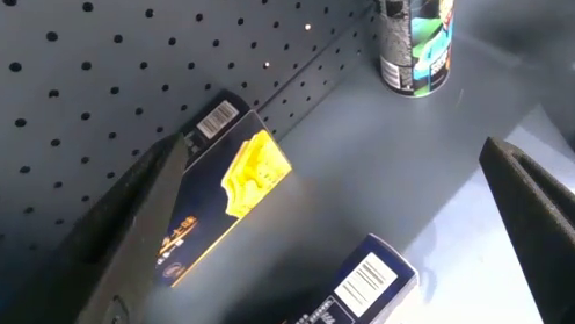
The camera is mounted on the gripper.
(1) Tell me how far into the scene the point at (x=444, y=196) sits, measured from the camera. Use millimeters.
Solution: The depth is 324 mm.
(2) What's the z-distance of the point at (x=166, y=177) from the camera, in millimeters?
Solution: 107 mm.
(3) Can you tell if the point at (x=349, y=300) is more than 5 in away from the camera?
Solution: yes
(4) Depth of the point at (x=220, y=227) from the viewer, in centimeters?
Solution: About 35.5 cm.
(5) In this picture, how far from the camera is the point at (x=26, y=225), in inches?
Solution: Maybe 11.0 in.
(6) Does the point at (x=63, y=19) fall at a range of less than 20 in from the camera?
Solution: yes
